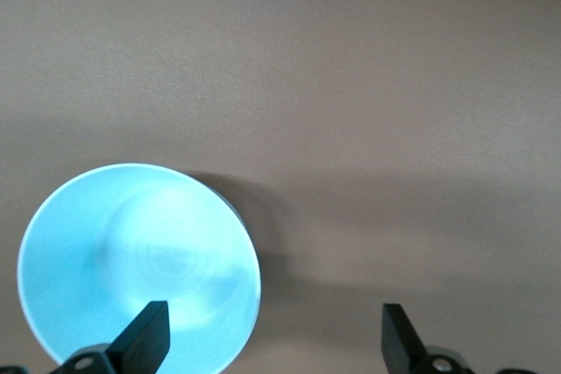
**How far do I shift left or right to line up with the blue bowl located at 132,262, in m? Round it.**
left 0.09

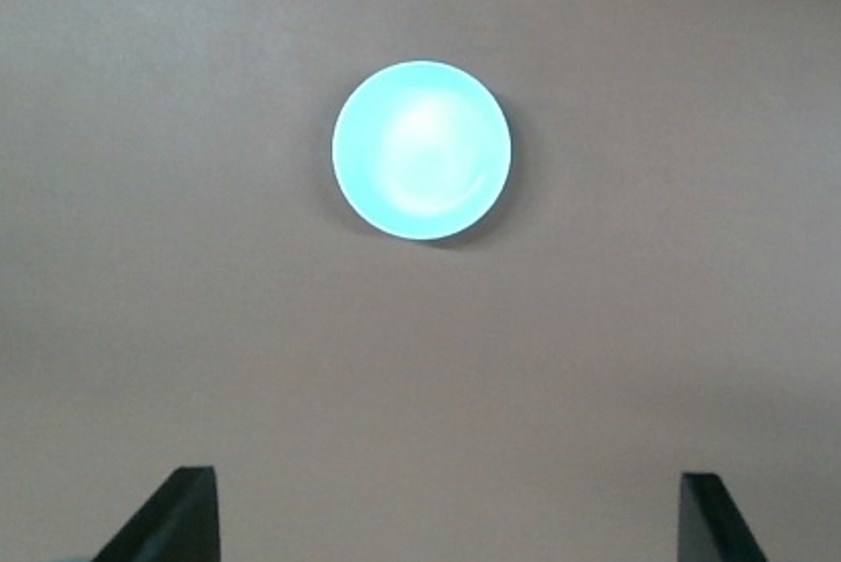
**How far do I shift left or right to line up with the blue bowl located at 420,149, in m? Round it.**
left 0.05

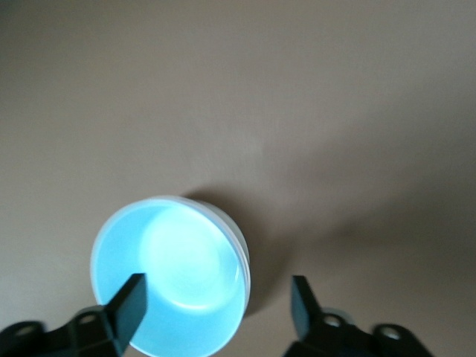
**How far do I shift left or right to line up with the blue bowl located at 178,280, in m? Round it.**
left 0.04

